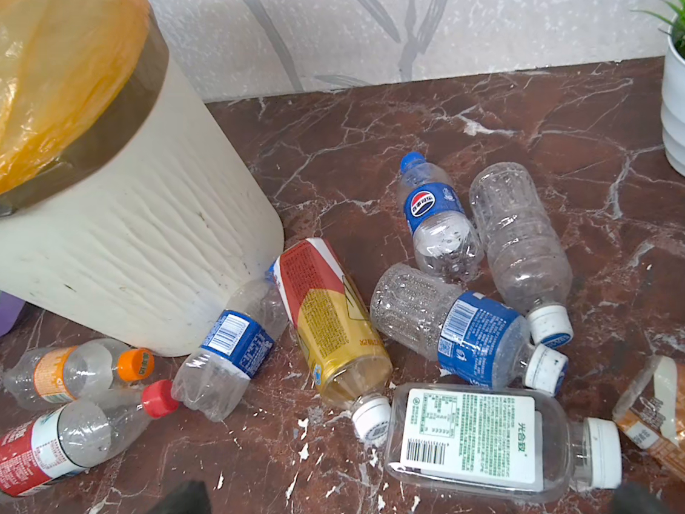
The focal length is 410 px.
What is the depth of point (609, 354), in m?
0.329
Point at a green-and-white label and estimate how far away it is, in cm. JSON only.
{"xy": [468, 435], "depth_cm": 29.1}
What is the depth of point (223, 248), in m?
0.401
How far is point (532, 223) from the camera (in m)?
0.344
